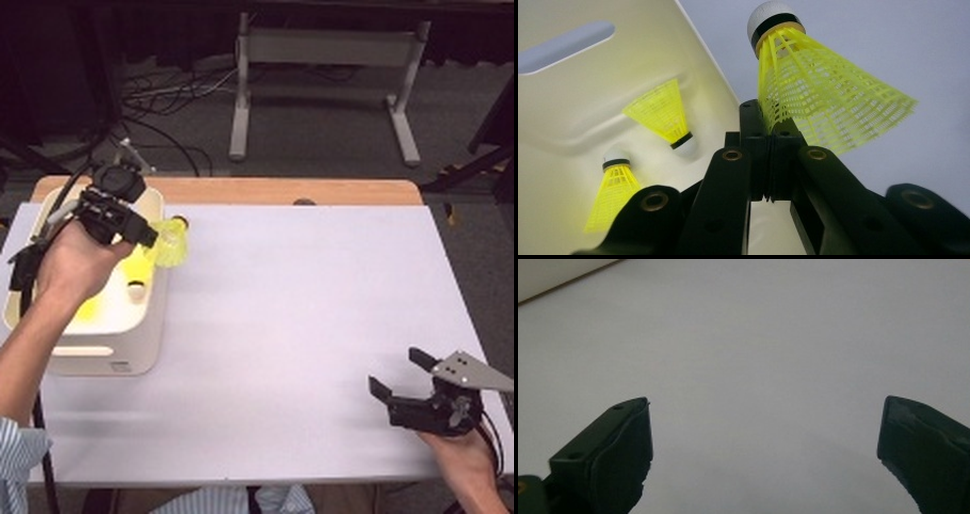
the white table sheet near (778, 333) depth from viewpoint (cm):
24.2
distance between the point at (701, 449) and the white table sheet near (778, 333) (cm):
12.6
larger camera distance the point at (873, 439) or the point at (554, 366):
point at (554, 366)
d(the point at (589, 408), the point at (873, 439)) (cm):
17.6
the point at (898, 448) range from camera (cm):
8.5
camera depth of the point at (701, 449) (cm):
15.9
camera-nearest of the point at (767, 451) and the point at (589, 408):
point at (767, 451)
